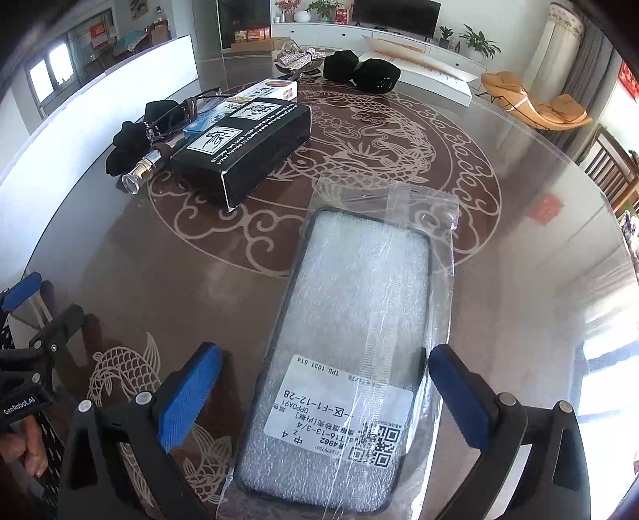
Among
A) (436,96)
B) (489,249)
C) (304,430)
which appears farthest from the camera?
(436,96)

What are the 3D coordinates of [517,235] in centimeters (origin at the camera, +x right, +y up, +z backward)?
(17.1, 3.5, -16.4)

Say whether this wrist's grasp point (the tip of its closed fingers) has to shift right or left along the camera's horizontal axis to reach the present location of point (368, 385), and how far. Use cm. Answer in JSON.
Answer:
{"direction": "right", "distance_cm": 1.9}

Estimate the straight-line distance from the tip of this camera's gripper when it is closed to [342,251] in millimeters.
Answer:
51

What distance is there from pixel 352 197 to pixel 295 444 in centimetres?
15.3

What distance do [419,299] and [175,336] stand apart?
136mm

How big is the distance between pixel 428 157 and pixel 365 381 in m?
0.201

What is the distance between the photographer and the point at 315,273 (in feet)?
0.416

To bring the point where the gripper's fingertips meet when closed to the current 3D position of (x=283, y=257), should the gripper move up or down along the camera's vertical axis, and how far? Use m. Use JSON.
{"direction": "up", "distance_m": 0.047}

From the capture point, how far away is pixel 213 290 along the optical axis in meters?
0.131

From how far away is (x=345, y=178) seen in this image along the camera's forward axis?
17.5 cm

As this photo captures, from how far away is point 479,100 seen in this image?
1.080 ft

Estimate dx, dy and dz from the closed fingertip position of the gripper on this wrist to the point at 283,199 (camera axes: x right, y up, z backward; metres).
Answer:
(-0.028, 0.089, -0.033)

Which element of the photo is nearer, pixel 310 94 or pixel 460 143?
pixel 460 143

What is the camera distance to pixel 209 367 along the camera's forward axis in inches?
3.90

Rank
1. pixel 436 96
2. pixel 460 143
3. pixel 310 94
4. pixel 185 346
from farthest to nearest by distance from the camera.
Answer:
pixel 436 96 → pixel 310 94 → pixel 460 143 → pixel 185 346

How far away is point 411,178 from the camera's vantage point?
0.180 m

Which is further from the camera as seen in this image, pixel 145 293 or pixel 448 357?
pixel 145 293

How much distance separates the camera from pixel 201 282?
133mm

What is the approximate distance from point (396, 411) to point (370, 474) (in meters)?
0.033

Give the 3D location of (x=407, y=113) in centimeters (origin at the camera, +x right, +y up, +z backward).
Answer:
(10.4, 19.6, -23.9)

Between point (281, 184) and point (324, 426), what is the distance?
0.155 metres

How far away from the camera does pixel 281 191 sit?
0.166 m

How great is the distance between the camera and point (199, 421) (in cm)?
9.9

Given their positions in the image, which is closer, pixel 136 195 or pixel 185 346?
pixel 185 346

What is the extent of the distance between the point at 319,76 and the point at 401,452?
1.436ft

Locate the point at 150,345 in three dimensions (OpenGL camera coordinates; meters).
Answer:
(-0.099, -0.041, -0.113)
